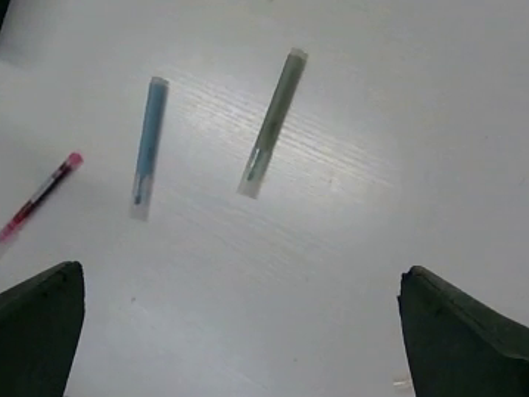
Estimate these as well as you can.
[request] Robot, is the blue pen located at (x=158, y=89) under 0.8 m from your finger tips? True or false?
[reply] true
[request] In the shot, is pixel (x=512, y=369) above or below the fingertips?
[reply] below
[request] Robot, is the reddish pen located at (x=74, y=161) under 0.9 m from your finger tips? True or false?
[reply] true
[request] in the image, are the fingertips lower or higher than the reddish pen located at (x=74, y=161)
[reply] lower
